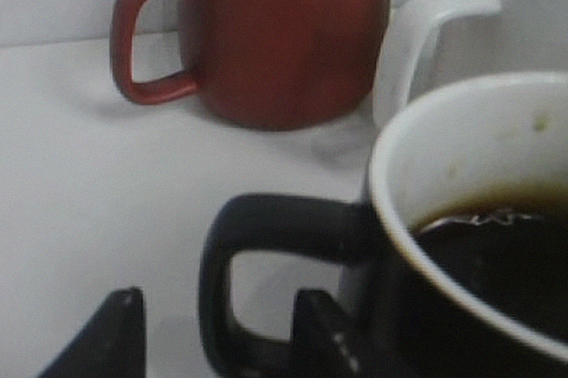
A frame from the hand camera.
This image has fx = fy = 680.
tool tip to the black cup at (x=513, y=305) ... 2.7 in
